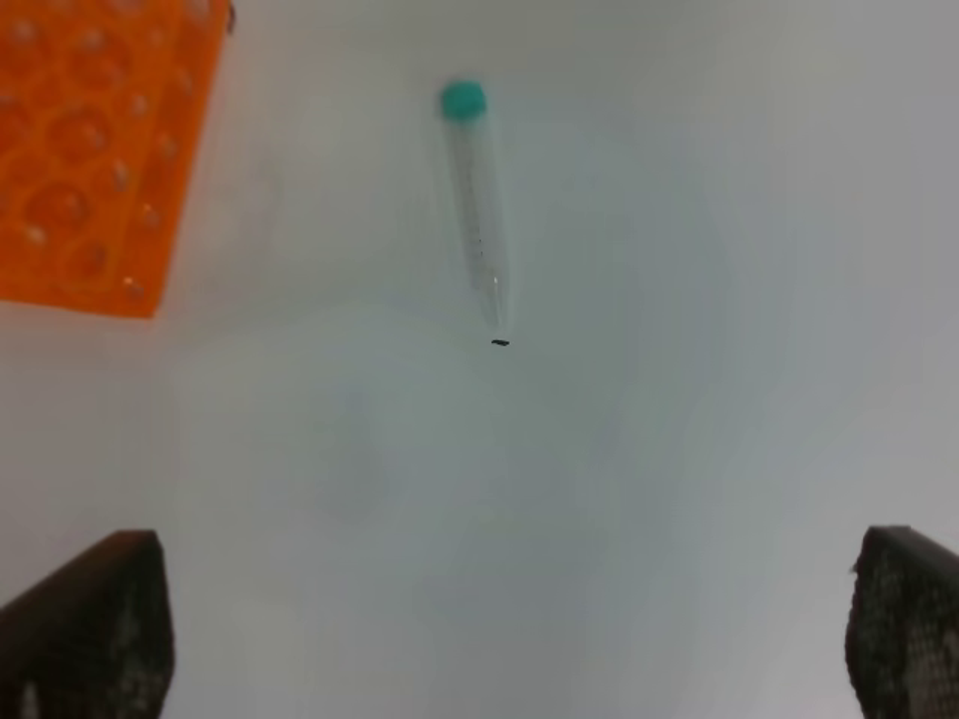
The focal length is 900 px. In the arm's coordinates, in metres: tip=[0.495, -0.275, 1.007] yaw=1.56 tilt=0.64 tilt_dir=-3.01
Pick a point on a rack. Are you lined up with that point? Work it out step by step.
Rack: at (89, 149)
Spot straight below the gripper: (556, 589)
Error right in the picture ≈ -0.191 m
Error up in the picture ≈ 0.183 m
Picture right, in the arm's axes = (cos(yaw), sin(yaw)) = (cos(1.56), sin(1.56)) = (0.011, 1.000)
Picture up, in the arm's axes = (-sin(yaw), cos(yaw)) = (-1.000, 0.011)
Move = error right * picture right + error up * picture up = -0.191 * (0.011, 1.000) + 0.183 * (-1.000, 0.011) = (-0.185, -0.189) m
Goal = tip + move = (0.495, -0.275) + (-0.185, -0.189) = (0.310, -0.464) m
Distance to move = sqrt((-0.185)^2 + (-0.189)^2) = 0.264 m
Lined up (within 0.02 m)? 0.264 >= 0.02, so no
